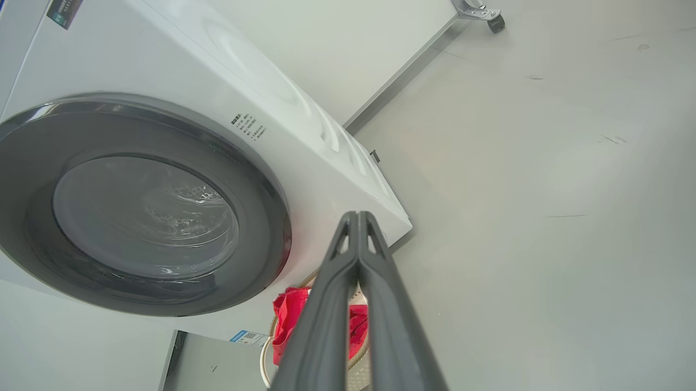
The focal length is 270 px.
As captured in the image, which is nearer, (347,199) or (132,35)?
(132,35)

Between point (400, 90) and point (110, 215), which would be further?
point (400, 90)

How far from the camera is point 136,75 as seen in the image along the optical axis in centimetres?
34.0

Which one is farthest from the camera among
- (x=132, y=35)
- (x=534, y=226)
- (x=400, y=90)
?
(x=400, y=90)

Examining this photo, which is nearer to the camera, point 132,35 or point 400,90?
point 132,35

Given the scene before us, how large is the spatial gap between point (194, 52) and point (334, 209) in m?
0.323

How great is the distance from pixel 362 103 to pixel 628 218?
845mm

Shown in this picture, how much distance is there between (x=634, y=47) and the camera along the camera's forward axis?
454 millimetres

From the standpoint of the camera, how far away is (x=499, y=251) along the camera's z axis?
469 millimetres

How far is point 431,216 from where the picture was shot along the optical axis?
0.620 metres

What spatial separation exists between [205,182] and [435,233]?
0.465 metres

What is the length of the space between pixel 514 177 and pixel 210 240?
626 mm

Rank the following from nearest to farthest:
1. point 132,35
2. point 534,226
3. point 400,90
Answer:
point 132,35 < point 534,226 < point 400,90

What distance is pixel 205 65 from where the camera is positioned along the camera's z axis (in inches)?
13.82

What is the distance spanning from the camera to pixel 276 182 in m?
0.443

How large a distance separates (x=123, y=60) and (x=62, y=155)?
0.165 meters

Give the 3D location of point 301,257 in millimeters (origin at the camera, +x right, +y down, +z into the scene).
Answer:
(-101, 89, 581)

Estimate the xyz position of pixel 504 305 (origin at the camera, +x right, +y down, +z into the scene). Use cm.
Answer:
(25.3, 14.3, 42.0)

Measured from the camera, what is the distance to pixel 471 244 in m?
0.514

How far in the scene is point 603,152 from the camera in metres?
0.419

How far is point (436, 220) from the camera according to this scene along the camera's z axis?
60.6 cm

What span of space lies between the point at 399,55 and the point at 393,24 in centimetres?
9.3

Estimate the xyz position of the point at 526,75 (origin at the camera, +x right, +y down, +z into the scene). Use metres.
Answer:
(0.429, -0.341, 0.618)
